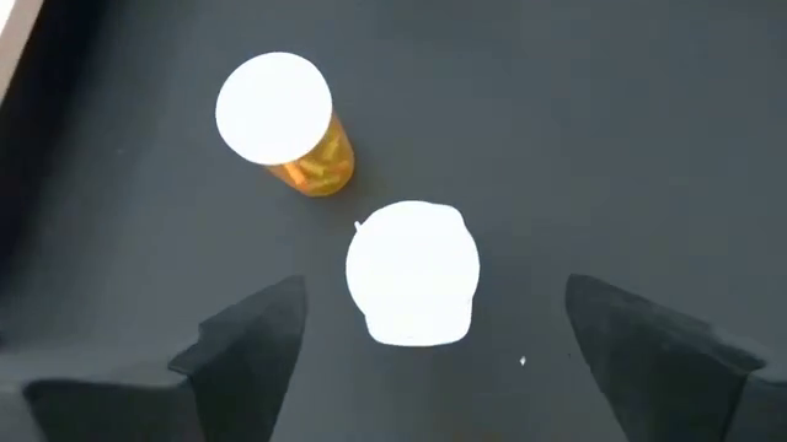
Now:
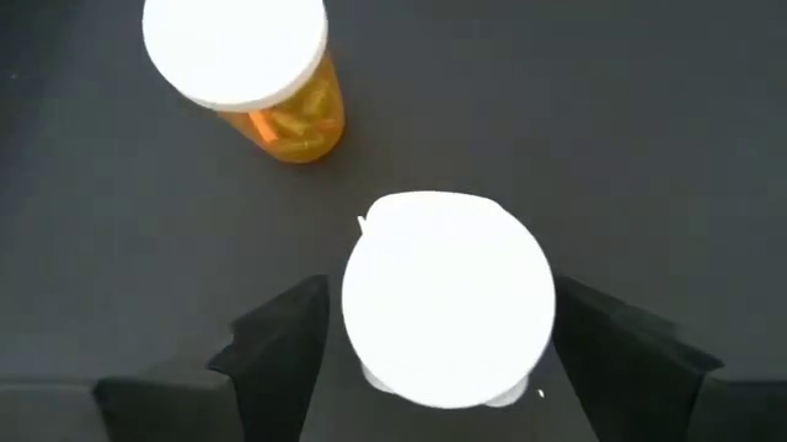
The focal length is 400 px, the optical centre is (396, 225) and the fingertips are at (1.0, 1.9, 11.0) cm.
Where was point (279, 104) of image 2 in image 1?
[305, 155]
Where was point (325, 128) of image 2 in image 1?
[340, 168]
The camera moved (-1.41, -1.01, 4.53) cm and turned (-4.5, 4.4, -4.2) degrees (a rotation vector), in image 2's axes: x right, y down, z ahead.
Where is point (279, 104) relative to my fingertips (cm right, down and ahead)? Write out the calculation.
In image 1: (305, 155)
Lens distortion: small
Without the rotation = (305, 155) rotated by (4.5, -4.4, 4.2) degrees = (277, 112)
Shift in y = 112 - 104 = 8 px, too small to triangulate
Depth: about 11.1 cm
Right of the camera = (x - centre x) * depth / focal length = (279 - 396) * 11.1 / 400 = -3.2 cm
Down from the camera = (y - centre y) * depth / focal length = (104 - 225) * 11.1 / 400 = -3.4 cm
From the fingertips = (right, down, depth) - fingertips = (-3.2, -3.4, 11.1) - (1.0, 1.9, 11.0) = (-4.2, -5.3, 0.1) cm
Between the fingers? no
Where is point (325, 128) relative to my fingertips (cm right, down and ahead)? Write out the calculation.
In image 1: (340, 168)
Lens distortion: small
Without the rotation = (340, 168) rotated by (4.5, -4.4, 4.2) degrees = (313, 129)
Shift in x = 313 - 325 = -12 px
Pixels from centre = 313 - 396 = -83 px
Depth = (focal length * move right - pixels from centre * move ahead) / shift = (400 * (-1.41) - (-83) * 4.53) / (-12) = (-564 - (-375.99)) / (-12) = -188.01 / (-12) = 15.7 cm
Right of the camera = (x - centre x) * depth / focal length = (325 - 396) * 15.7 / 400 = -2.8 cm
Down from the camera = (y - centre y) * depth / focal length = (128 - 225) * 15.7 / 400 = -3.8 cm
From the fingertips = (right, down, depth) - fingertips = (-2.8, -3.8, 15.7) - (1.0, 1.9, 11.0) = (-3.8, -5.7, 4.7) cm
Between the fingers? no
